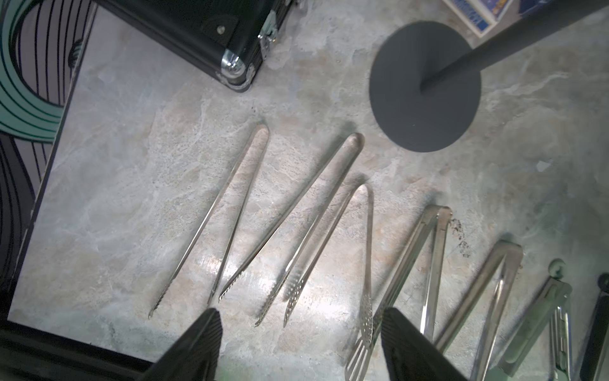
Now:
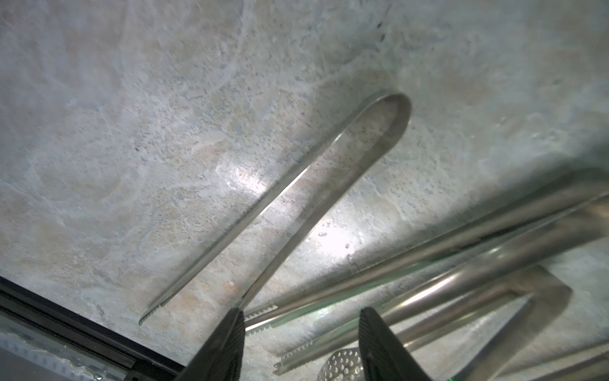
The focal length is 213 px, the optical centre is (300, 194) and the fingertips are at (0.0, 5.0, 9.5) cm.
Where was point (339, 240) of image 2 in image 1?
[267, 202]
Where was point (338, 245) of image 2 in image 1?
[268, 205]
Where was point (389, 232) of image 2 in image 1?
[289, 189]
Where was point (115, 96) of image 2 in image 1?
[144, 158]
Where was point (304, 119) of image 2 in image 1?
[234, 146]
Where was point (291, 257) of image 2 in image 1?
[245, 222]
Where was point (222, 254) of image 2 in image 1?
[205, 235]
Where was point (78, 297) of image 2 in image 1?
[95, 320]
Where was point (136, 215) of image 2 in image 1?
[150, 225]
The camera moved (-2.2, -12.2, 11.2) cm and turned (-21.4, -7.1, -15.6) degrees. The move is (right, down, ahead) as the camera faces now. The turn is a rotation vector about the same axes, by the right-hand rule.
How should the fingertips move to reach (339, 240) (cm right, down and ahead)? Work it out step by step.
Match in image 1: (267, 202)
Lens distortion: small
With the camera's turn undone = (267, 202) rotated by (21.4, 7.1, 15.6) degrees = (303, 115)
Parallax in y = 115 - 240 = -125 px
Pixels from centre = 115 - 194 = -79 px
Depth = (focal length × move down - pixels from centre × move ahead) / parallax = (213 × (-12.2) - (-79) × 11.2) / (-125) = (-2598.6 - (-884.8)) / (-125) = -1713.8 / (-125) = 13.7 cm
Right of the camera ≈ 2.5 cm
Down from the camera ≈ 2.8 cm
From the fingertips = (right, down, depth) - fingertips = (2.5, 2.8, 13.7) - (0.0, 5.0, 9.5) = (2.5, -2.2, 4.2) cm
If I closed now, would that point be between the fingertips? no
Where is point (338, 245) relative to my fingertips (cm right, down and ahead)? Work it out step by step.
Match in image 1: (268, 205)
Lens distortion: small
With the camera's turn undone = (268, 205) rotated by (21.4, 7.1, 15.6) degrees = (303, 118)
Parallax in y = 118 - 245 = -127 px
Pixels from centre = 118 - 194 = -76 px
Depth = (focal length × move down - pixels from centre × move ahead) / parallax = (213 × (-12.2) - (-76) × 11.2) / (-127) = (-2598.6 - (-851.2)) / (-127) = -1747.4 / (-127) = 13.8 cm
Right of the camera ≈ 2.4 cm
Down from the camera ≈ 3.1 cm
From the fingertips = (right, down, depth) - fingertips = (2.4, 3.1, 13.8) - (0.0, 5.0, 9.5) = (2.4, -1.9, 4.3) cm
If I closed now, would that point be between the fingertips? no
